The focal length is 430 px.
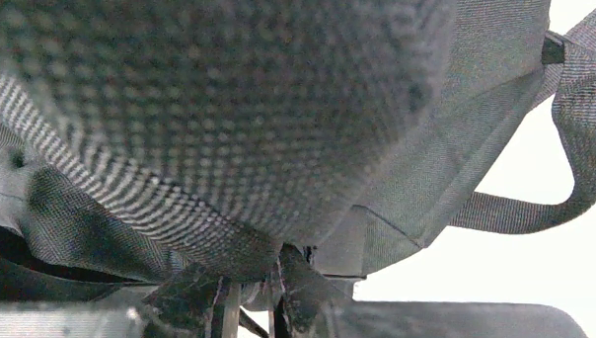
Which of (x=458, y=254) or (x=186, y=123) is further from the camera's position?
(x=458, y=254)

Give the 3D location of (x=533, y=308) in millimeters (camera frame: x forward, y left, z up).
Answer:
(36, -19, -11)

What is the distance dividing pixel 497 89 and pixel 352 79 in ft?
0.65

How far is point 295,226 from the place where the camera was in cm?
10.2

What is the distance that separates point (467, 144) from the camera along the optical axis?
266 mm

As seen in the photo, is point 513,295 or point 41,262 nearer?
point 41,262

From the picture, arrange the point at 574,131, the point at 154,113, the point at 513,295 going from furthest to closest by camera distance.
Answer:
1. the point at 513,295
2. the point at 574,131
3. the point at 154,113

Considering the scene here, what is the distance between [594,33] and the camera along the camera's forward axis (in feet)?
0.92

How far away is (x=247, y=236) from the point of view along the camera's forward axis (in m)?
0.10

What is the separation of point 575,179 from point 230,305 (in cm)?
24.0

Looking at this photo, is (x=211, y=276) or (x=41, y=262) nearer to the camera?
(x=211, y=276)

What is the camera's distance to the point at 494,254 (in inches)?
10.92

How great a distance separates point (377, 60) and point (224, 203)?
40 millimetres

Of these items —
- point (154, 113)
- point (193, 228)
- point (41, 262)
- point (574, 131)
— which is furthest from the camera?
point (574, 131)

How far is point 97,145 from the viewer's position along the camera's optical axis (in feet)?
0.21

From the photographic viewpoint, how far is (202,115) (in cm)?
6.8

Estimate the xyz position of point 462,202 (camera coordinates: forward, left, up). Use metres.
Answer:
(0.277, -0.103, -0.021)

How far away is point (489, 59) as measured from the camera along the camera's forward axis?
22.4 cm

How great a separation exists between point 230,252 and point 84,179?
0.04m

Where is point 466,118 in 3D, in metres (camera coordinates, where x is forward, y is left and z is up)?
(0.257, -0.097, 0.029)

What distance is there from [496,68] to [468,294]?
0.460ft

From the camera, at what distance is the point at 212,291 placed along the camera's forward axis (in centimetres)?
8.6

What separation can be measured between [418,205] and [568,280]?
9.7 cm
